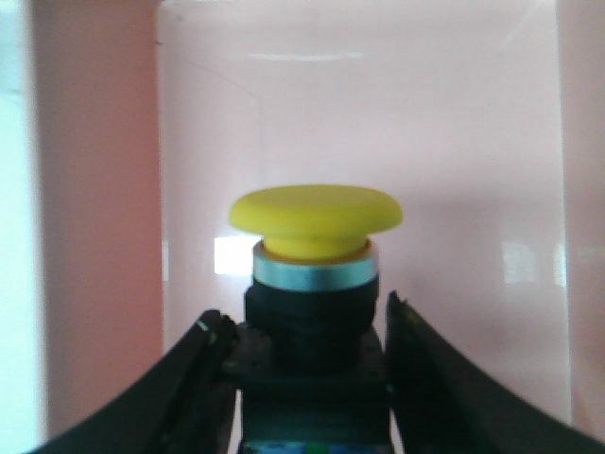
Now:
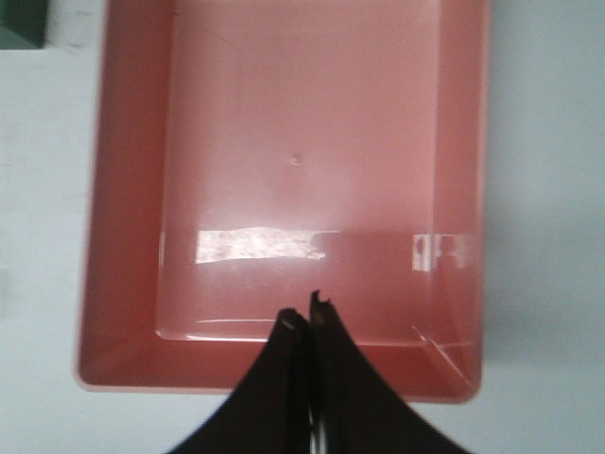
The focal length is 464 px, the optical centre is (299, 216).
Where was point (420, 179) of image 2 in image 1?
[546, 291]
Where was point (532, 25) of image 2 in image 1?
out of view
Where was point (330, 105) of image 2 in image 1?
[406, 179]
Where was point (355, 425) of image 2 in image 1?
on the gripper
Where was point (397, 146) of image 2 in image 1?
[510, 241]
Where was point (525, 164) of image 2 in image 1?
out of view
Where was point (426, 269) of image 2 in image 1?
hidden
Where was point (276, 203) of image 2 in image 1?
hidden
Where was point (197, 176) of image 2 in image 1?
[211, 282]
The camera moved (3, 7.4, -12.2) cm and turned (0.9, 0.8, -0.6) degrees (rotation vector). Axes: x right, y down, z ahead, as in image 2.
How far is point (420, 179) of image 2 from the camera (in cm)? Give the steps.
Same point in image 1: (546, 291)
Lens distortion: small
Without the rotation = (546, 291) rotated by (-0.9, -0.8, 0.6) degrees = (538, 300)
Parallax in y = 300 - 179 = 121 px
Pixels from centre = 300 - 216 = 84 px
Depth = (focal length * move down - pixels from centre * move ahead) / parallax = (464 * 7.4 - 84 * (-12.2)) / 121 = (3433.6 - (-1024.8)) / 121 = 4458.4 / 121 = 36.8 cm
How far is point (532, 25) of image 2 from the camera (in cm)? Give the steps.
Same point in image 1: out of view, so can't triangulate
Depth ≈ 37.6 cm
